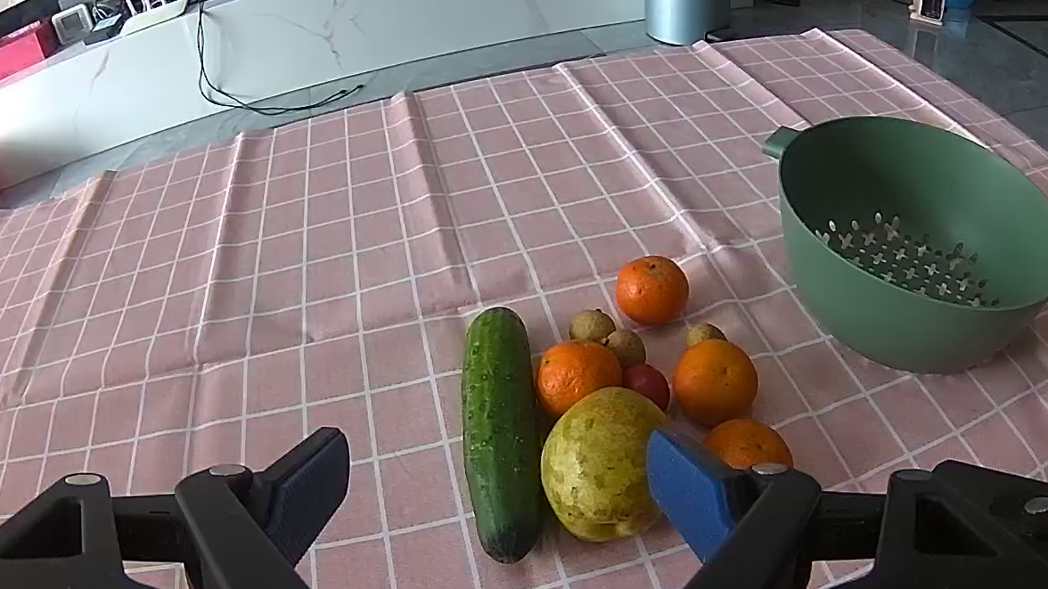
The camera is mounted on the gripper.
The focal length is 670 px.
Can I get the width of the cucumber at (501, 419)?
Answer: ~3.6 cm.
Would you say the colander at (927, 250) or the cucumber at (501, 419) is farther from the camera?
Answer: The colander.
